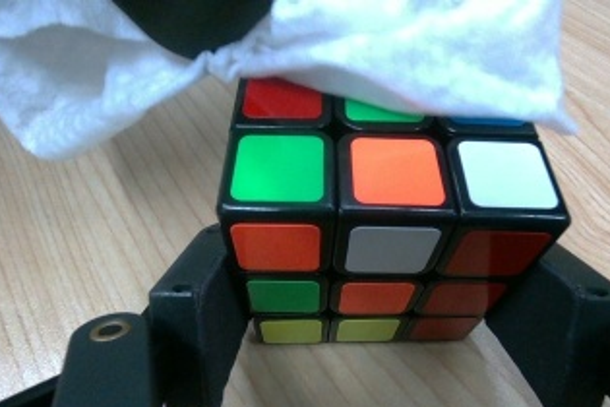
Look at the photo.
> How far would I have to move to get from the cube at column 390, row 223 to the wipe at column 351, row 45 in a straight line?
2.7 centimetres.
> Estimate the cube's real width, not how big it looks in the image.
5.1 centimetres.
